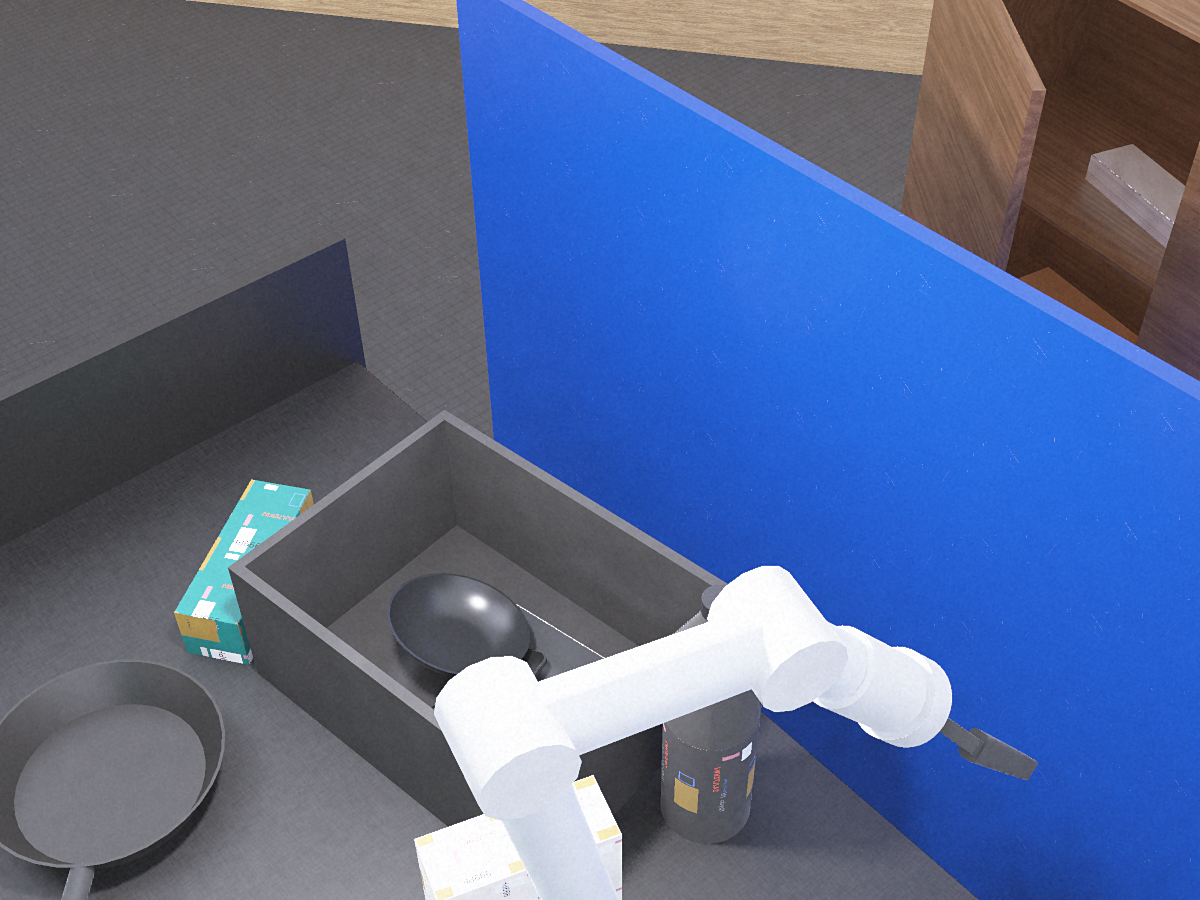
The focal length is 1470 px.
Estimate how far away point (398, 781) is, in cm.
144.8
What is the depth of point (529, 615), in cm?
159.8
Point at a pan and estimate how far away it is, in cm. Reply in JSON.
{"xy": [105, 766], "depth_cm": 147.3}
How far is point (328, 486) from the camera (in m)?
1.759
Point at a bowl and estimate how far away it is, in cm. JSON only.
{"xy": [455, 622], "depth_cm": 156.6}
